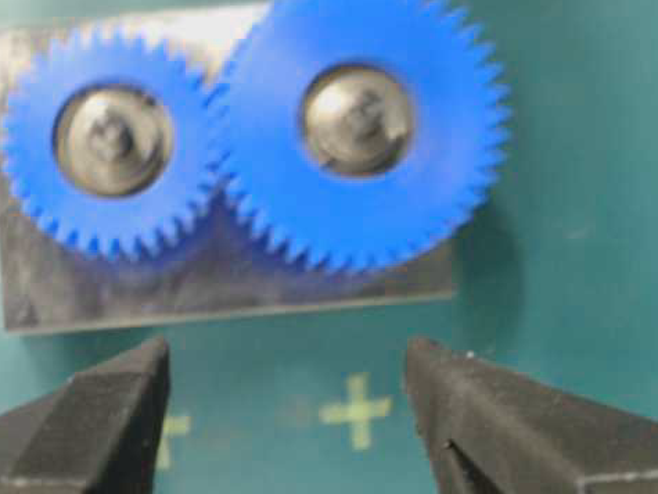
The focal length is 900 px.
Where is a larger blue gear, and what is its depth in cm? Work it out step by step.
Position in the image: (351, 224)
Endpoints: (220, 133), (506, 133)
Size in pixels = 506 - 220 = 286 px
Real size ≈ 8.4 cm
Depth = focal length × real size / size in pixels = 900 × 8.4 / 286 = 26.4 cm
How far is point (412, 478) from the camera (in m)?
0.328
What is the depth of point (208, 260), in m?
0.303
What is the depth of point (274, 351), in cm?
32.8
